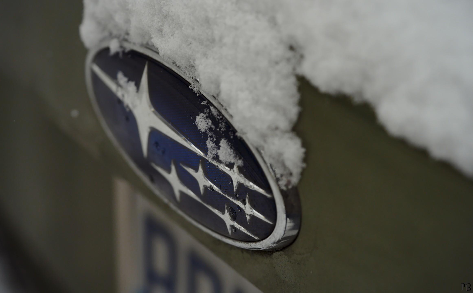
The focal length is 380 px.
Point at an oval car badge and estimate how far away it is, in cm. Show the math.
Position in the image: (186, 150)
Opposite edges: (89, 53), (288, 244)
Apparent size = sqrt((288 - 89)^2 + (244 - 53)^2) = 276 px
Physical size ≈ 10.5 cm
Distance = focal length * physical size / apparent size = 380 * 10.5 / 276 = 14.5 cm
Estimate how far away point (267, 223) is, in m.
0.129
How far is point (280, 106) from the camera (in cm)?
11.1
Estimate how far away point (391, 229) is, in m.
0.105
